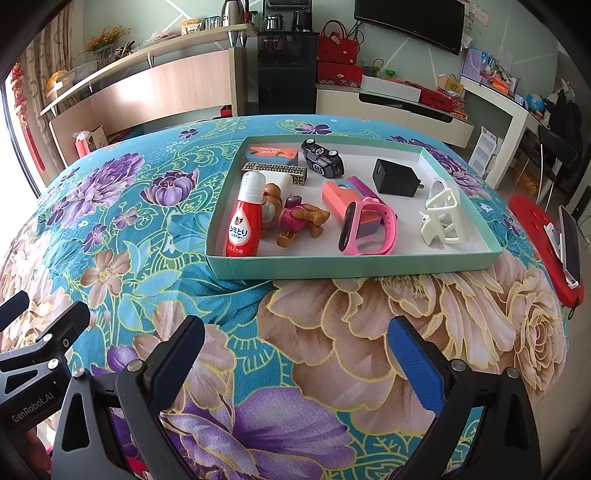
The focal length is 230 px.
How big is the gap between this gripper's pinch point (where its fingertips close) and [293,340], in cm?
3.0

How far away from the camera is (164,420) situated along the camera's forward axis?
4.03 inches

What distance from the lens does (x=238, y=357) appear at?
0.457 ft

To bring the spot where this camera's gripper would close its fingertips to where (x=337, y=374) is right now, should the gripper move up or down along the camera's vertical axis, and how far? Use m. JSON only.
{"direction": "down", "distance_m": 0.043}

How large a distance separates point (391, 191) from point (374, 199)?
8.0cm

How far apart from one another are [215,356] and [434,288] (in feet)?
0.62

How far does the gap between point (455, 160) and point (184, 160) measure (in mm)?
510

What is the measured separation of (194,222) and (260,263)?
11.0 centimetres

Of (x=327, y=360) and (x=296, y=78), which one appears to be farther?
(x=296, y=78)

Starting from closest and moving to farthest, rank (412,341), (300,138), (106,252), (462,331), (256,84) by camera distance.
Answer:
(412,341) < (462,331) < (106,252) < (300,138) < (256,84)

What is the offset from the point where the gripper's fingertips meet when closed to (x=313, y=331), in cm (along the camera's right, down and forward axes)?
(1.2, 1.8, 2.4)

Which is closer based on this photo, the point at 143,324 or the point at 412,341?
the point at 412,341

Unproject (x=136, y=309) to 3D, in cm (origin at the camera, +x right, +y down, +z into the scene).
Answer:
(-13.4, 4.7, 15.4)

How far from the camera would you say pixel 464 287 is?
172 millimetres

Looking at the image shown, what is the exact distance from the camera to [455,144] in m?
1.32

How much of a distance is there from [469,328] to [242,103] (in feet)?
4.34

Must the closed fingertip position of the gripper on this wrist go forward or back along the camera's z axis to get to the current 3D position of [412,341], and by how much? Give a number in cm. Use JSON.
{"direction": "back", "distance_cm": 4.8}

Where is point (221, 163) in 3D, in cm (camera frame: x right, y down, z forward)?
(-10.8, -13.4, 30.5)

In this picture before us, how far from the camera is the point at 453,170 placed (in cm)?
31.8

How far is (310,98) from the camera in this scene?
42.14 inches

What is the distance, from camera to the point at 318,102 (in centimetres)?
110.8

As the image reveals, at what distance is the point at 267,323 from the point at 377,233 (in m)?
0.14

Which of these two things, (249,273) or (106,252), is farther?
(106,252)

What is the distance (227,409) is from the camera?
0.12 m

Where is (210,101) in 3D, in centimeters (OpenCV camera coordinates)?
(-54.1, -98.6, 114.6)

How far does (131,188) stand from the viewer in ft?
0.88

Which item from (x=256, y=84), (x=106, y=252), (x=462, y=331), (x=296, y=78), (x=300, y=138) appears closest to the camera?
(x=462, y=331)
